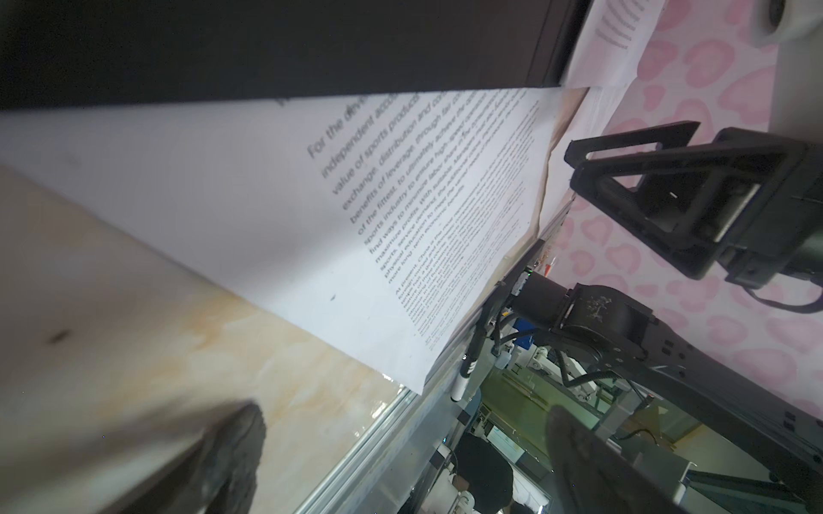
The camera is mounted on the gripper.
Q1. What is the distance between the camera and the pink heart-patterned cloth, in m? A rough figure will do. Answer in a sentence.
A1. It's about 0.44 m away.

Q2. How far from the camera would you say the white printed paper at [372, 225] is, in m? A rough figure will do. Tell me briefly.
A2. Approximately 0.10 m.

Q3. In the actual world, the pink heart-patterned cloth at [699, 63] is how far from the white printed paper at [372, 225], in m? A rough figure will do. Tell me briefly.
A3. 0.64 m or so.

